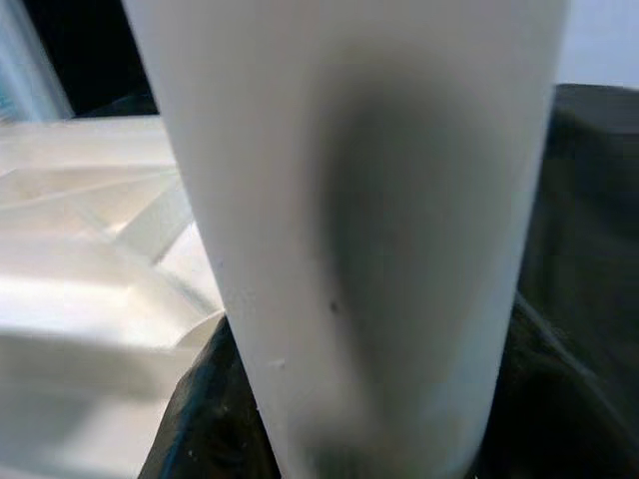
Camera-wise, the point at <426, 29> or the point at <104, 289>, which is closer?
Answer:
The point at <426, 29>.
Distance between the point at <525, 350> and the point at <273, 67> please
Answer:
0.053 m.
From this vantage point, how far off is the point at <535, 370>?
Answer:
0.058 m.
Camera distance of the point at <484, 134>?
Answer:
0.050 m.
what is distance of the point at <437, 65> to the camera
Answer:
0.046 m.
